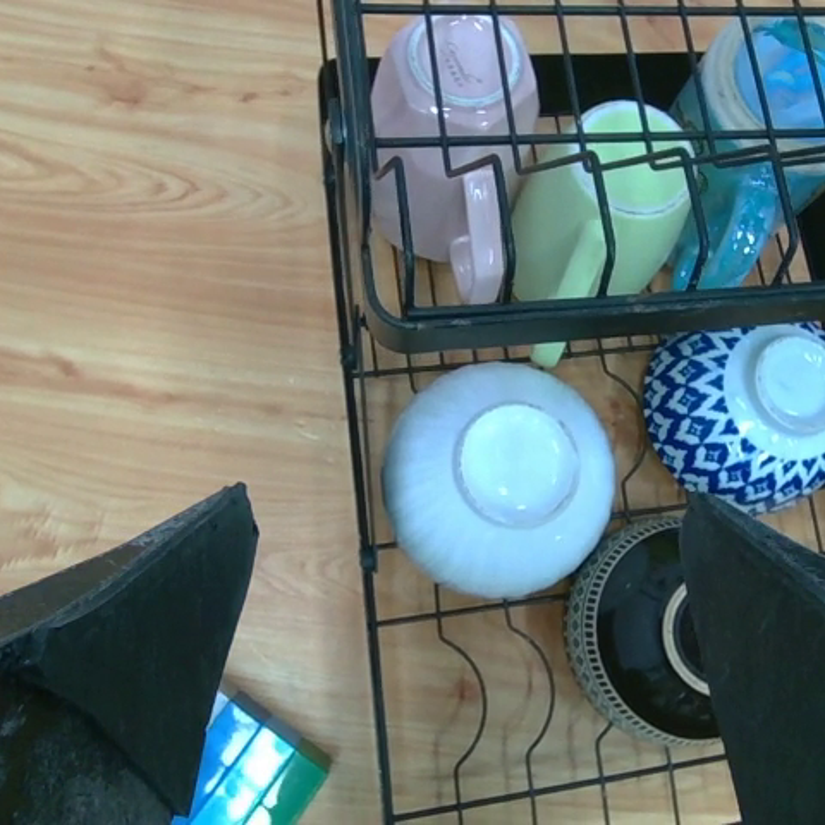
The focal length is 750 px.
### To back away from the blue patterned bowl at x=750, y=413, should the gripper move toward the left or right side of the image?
left

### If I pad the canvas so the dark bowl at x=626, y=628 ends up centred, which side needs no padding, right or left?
left

